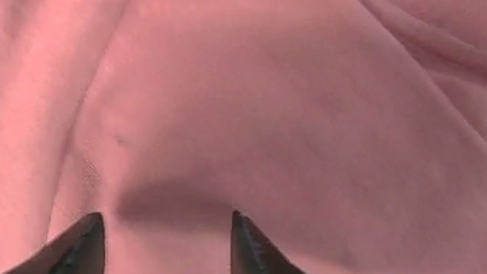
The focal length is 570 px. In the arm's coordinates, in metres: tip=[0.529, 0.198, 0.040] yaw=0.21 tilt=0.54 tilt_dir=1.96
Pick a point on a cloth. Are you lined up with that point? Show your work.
Cloth: pixel (160, 22)
Spot straight below the gripper: (172, 207)
Error right in the image ≈ -0.002 m
Error up in the image ≈ 0.051 m
Image right, in the arm's axes = (cos(yaw), sin(yaw)) = (cos(0.21), sin(0.21)) = (0.978, 0.208)
Image up, in the arm's axes = (-sin(yaw), cos(yaw)) = (-0.208, 0.978)
Move = error right · image right + error up · image up = -0.002 · (0.978, 0.208) + 0.051 · (-0.208, 0.978) = (-0.013, 0.049) m
New position = tip + move = (0.529, 0.198) + (-0.013, 0.049) = (0.516, 0.247) m
Length of the move = √((-0.013)² + 0.049²) = 0.051 m
Lined up (within 0.02 m)? 0.051 ≥ 0.02, so no
